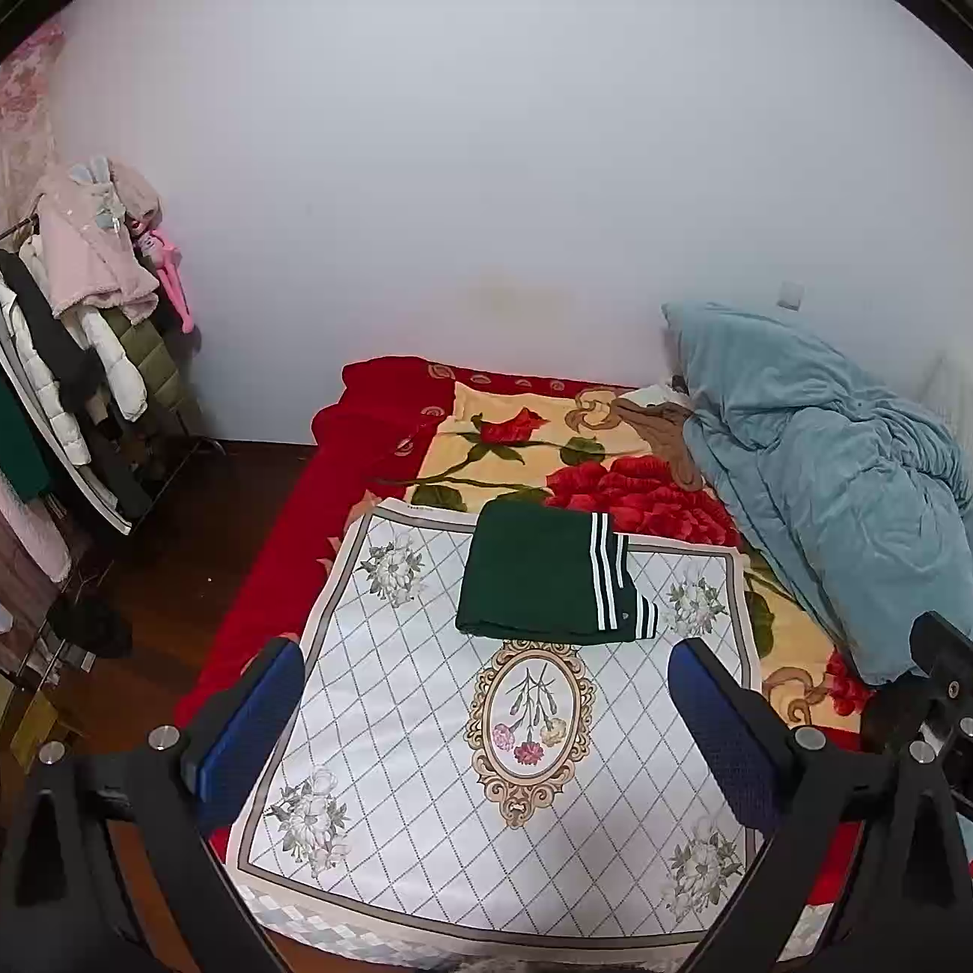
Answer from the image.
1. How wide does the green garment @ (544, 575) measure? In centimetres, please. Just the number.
28.6
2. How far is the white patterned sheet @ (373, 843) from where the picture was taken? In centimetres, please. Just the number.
48.2
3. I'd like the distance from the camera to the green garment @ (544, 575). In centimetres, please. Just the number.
75.0
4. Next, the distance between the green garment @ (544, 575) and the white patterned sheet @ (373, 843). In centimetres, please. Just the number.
50.0
